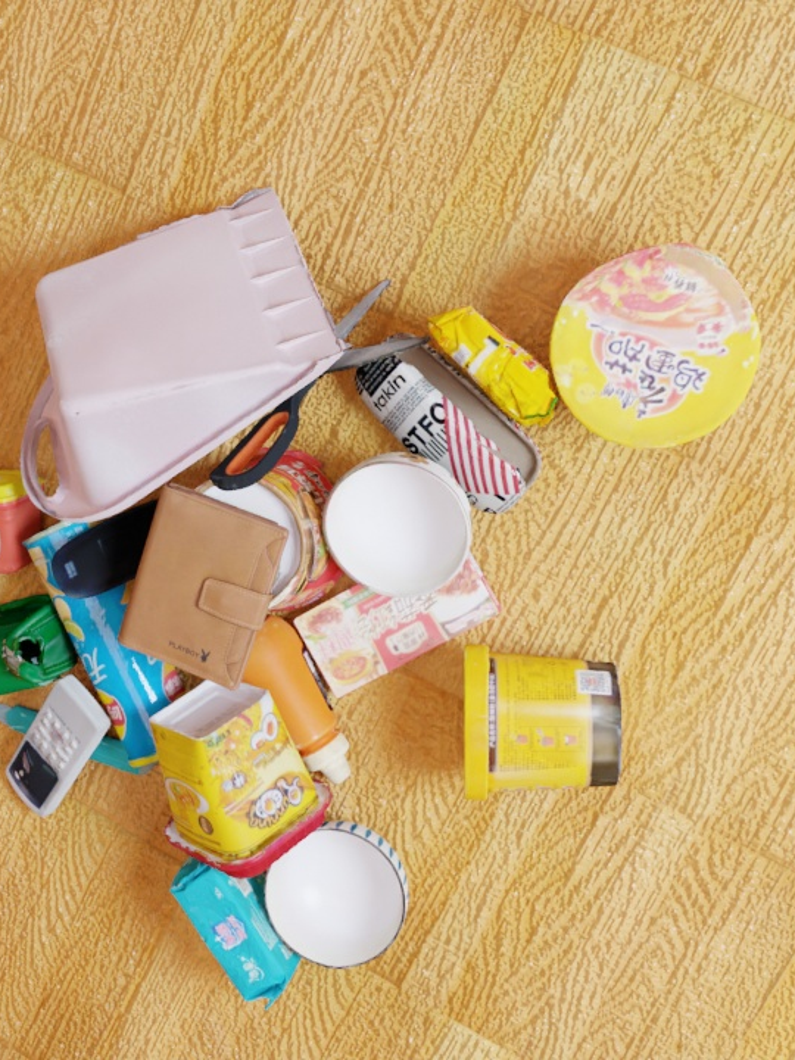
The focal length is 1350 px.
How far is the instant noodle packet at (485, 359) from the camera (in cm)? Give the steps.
Endpoints: (435, 315), (549, 420)
True span ~ 11.5 cm
Span in the image = sqrt((549 - 435)**2 + (420 - 315)**2) = 155 px
Distance = focal length * true span / span in the image = 1350 * 11.5 / 155 = 100.2 cm
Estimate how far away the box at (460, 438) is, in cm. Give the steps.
Endpoints: (368, 363), (517, 502)
True span ~ 15.9 cm
Span in the image = sqrt((517 - 368)**2 + (502 - 363)**2) = 204 px
Distance = focal length * true span / span in the image = 1350 * 15.9 / 204 = 105.2 cm
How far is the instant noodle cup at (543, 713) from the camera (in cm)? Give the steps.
Endpoints: (463, 722), (622, 722)
True span ~ 12.1 cm
Span in the image = 622 - 463 = 159 px
Distance = focal length * true span / span in the image = 1350 * 12.1 / 159 = 102.7 cm
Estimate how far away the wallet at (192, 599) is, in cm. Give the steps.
Endpoints: (234, 506), (177, 667)
True span ~ 12.9 cm
Span in the image = sqrt((234 - 177)**2 + (667 - 506)**2) = 171 px
Distance = focal length * true span / span in the image = 1350 * 12.9 / 171 = 101.8 cm
